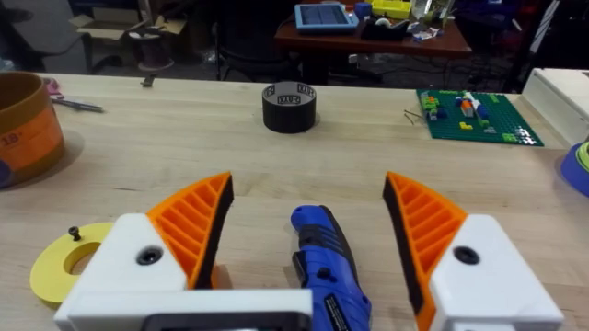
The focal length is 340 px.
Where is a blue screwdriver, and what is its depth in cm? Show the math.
Location: (321, 267)
Edges: (298, 279), (354, 262)
Span in pixels = √((354 − 298)² + (279 − 262)²) = 59 px
Actual span ≈ 5.2 cm
Distance = focal length × actual span ÷ span in pixels = 340 × 5.2 ÷ 59 = 30.0 cm
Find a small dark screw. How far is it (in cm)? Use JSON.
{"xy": [75, 233], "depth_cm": 32.8}
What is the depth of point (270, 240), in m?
0.36
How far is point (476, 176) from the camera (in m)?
0.45
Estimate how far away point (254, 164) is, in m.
0.46
